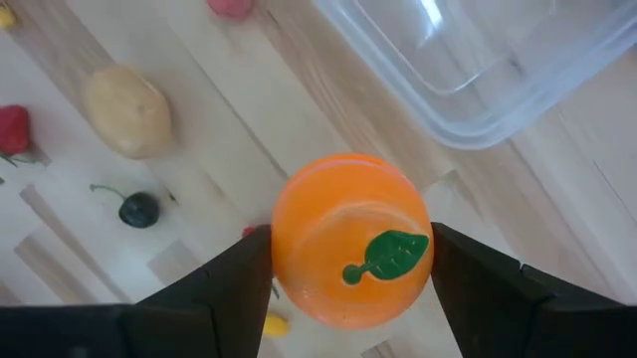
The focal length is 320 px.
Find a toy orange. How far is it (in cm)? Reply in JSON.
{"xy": [348, 239], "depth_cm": 8.6}
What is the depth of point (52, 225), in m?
0.247
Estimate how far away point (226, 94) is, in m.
0.206
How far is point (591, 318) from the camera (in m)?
0.048
